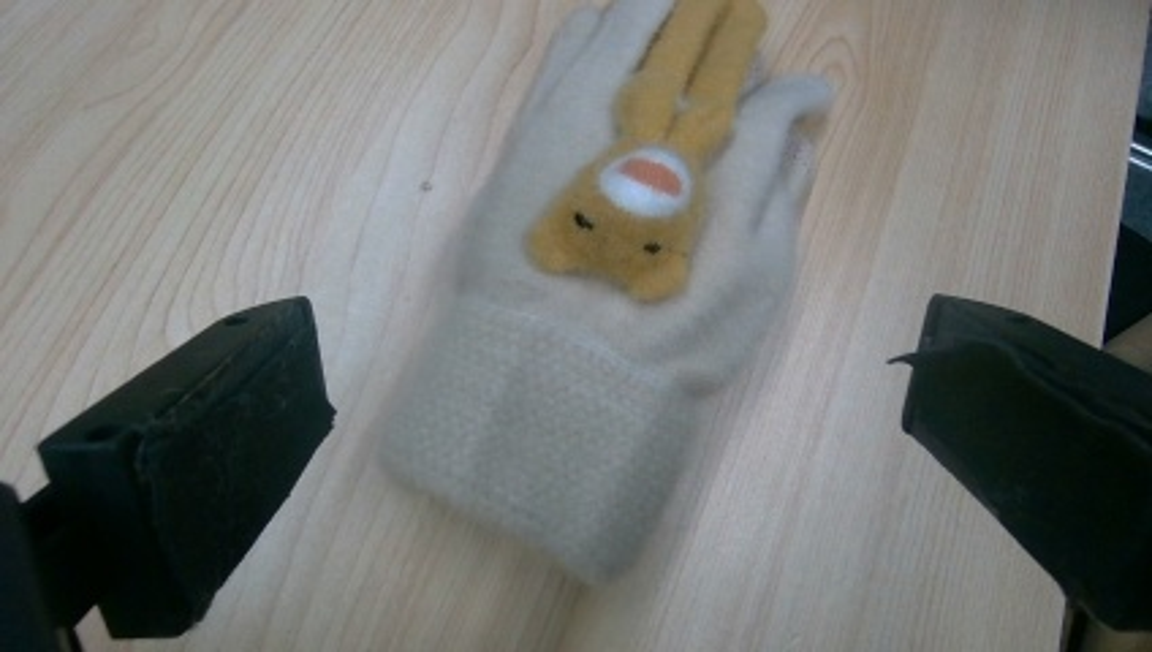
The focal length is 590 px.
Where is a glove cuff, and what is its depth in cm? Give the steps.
Pixel: (539, 433)
Edges: (416, 366), (664, 500)
Size in pixels = sqrt((664 - 416)^2 + (500 - 366)^2) = 282 px
Actual size: about 7.1 cm
Depth = focal length * actual size / size in pixels = 590 * 7.1 / 282 = 14.9 cm
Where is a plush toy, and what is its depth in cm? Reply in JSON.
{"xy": [618, 226], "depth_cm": 14.0}
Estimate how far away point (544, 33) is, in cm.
22.6
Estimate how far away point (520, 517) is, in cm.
13.8
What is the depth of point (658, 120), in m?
0.164
